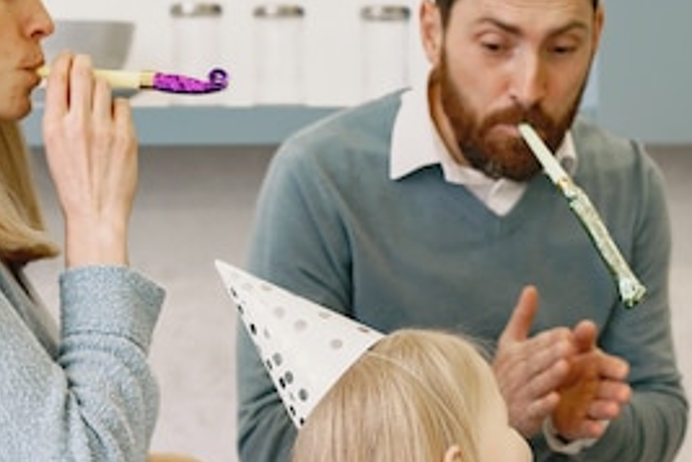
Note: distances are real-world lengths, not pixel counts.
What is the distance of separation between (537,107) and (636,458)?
40 centimetres

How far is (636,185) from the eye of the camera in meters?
2.34

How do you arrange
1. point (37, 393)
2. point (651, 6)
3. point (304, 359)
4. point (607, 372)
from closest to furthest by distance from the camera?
1. point (37, 393)
2. point (304, 359)
3. point (607, 372)
4. point (651, 6)

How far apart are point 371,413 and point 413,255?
46 cm

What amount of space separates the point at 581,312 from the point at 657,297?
4.2 inches

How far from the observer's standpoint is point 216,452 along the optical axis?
3.07 m

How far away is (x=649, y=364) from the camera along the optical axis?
2306mm

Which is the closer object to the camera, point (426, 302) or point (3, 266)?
point (3, 266)

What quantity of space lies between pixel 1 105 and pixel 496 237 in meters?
0.73

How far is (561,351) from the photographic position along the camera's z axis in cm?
193

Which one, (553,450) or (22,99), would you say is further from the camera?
(553,450)

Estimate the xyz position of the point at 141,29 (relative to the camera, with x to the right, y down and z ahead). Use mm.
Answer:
(-283, -278, 2944)

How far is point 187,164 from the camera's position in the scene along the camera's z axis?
9.96ft

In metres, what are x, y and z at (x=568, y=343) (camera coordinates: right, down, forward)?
(0.20, 0.10, 1.94)

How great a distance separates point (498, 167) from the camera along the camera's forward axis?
7.09 ft

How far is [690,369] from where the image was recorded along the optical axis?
10.9ft

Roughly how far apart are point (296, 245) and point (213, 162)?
0.92 meters

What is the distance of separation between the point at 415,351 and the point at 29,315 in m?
0.35

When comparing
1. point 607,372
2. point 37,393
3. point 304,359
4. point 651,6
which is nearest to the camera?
point 37,393

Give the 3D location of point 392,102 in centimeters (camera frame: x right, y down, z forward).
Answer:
(5, -14, 228)

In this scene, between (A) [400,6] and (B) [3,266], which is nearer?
(B) [3,266]

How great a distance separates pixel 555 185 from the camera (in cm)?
224

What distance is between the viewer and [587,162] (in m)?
2.31
